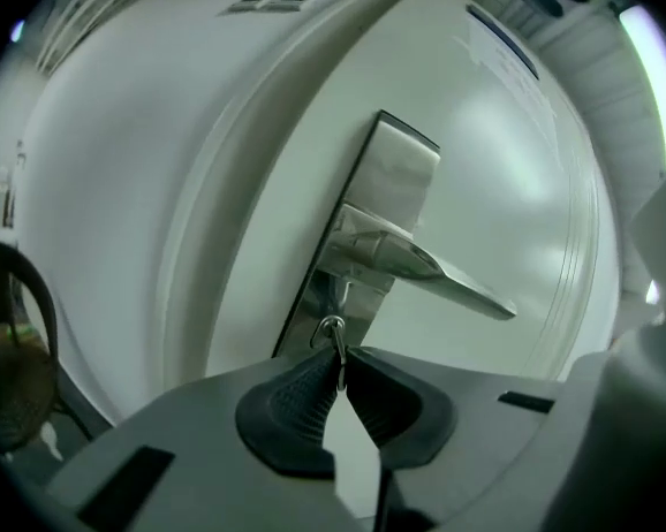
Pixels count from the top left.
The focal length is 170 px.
The scene depth at the small key at pixel (332, 334) is 13.9 centimeters.
The surface at (479, 270) appears at a camera distance of 16.4 centimeters.
The vector from the small key at pixel (332, 334) to the surface at (421, 120) has a length of 22.2 centimeters.
From the viewpoint of this photo, the steel lock plate at pixel (375, 219) is 12.7 centimeters away.
From the viewpoint of this photo, the surface at (302, 185) is 12.8 centimeters away.
Relative to the camera, the surface at (196, 194) sits at a depth of 15.9 centimeters.
Looking through the camera, the surface at (436, 121) is about 13.3 centimeters away.
